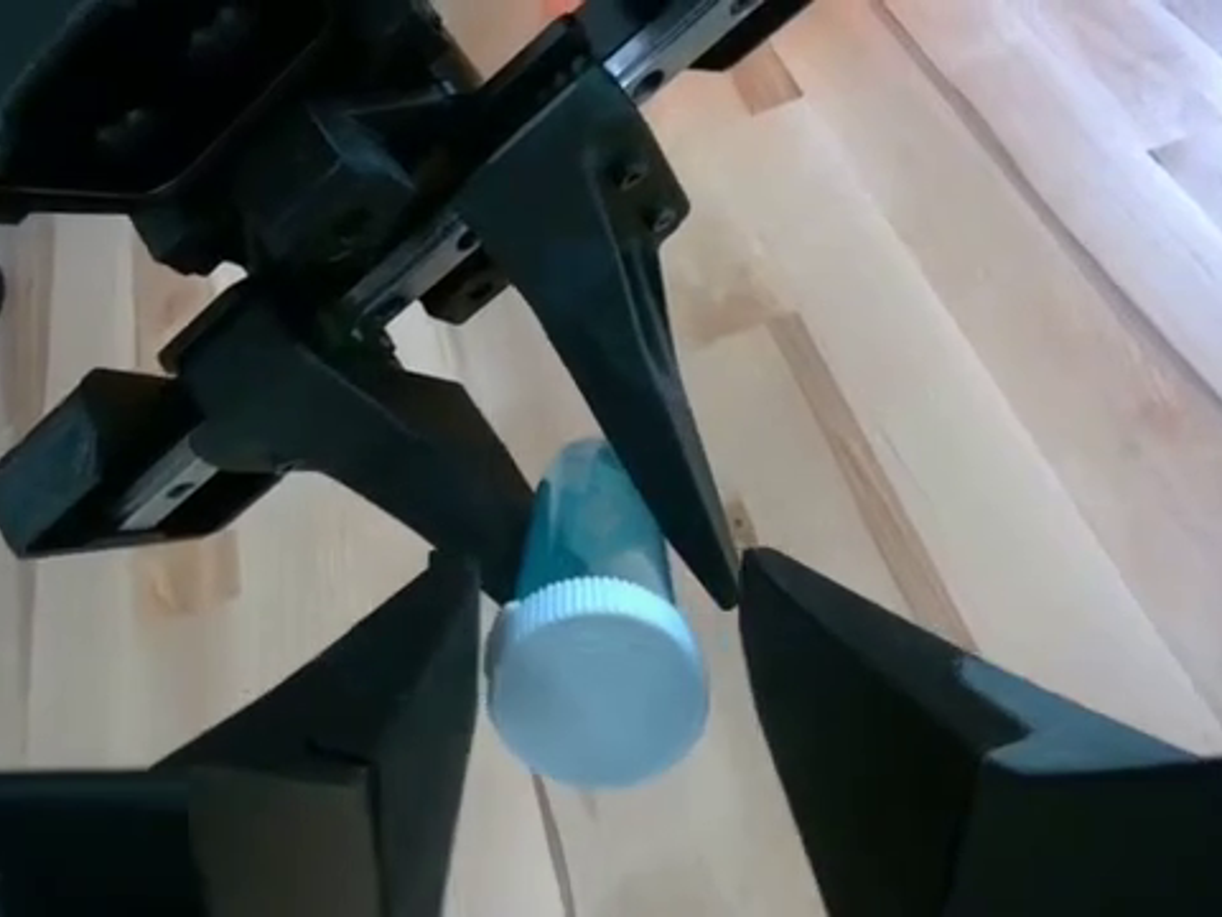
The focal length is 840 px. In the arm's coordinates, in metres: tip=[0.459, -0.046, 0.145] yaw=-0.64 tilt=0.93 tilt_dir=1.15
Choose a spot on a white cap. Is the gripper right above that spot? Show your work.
White cap: at (596, 686)
Spot straight below the gripper: (632, 592)
Gap right in the image ≈ -0.003 m
Gap up in the image ≈ -0.014 m
Image right, in the arm's axes = (cos(yaw), sin(yaw)) = (cos(-0.64), sin(-0.64)) = (0.802, -0.597)
Image up, in the arm's axes = (-sin(yaw), cos(yaw)) = (0.597, 0.802)
Move = gap right · image right + gap up · image up = -0.003 · (0.802, -0.597) + (-0.014) · (0.597, 0.802) = (-0.011, -0.009) m
Goal = tip + move = (0.459, -0.046) + (-0.011, -0.009) = (0.448, -0.055) m
Distance to move = √((-0.011)² + (-0.009)²) = 0.014 m
Lined up (within 0.02 m)? 0.014 < 0.02, so yes
